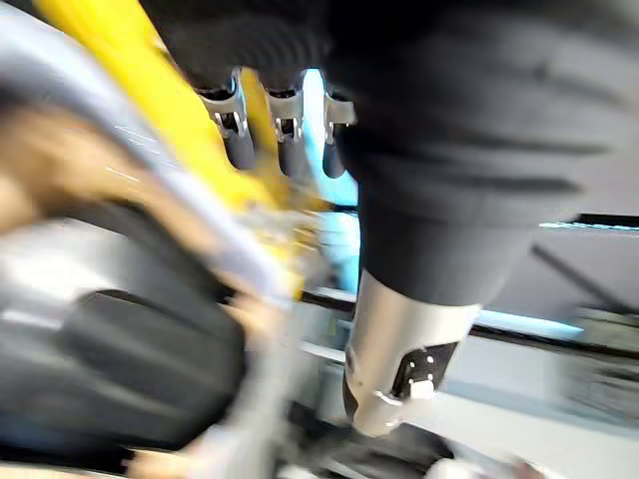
Report the depth value at the surface at <280, 22>. [millimeters] Use a full sentence.
=> The camera sees the surface at <280, 22> at a depth of 67 mm.
Is the surface at <561, 157> more distant from the camera than 88 mm?
=> Nope
Depth to the surface at <285, 67>, please. [millimeters] Use a full sentence.
=> The distance from the camera to the surface at <285, 67> is 81 mm.
